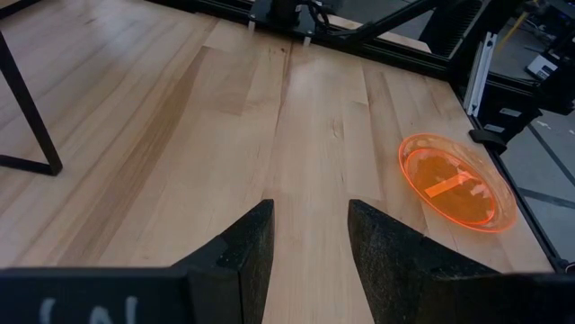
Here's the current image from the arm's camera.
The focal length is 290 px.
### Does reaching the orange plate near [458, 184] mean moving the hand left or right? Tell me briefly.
Right for the orange plate.

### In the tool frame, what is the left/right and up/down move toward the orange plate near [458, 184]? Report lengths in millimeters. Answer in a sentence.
The gripper should go 211 mm right and 98 mm down.

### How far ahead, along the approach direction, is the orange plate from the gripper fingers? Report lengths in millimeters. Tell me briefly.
Approx. 253 mm.

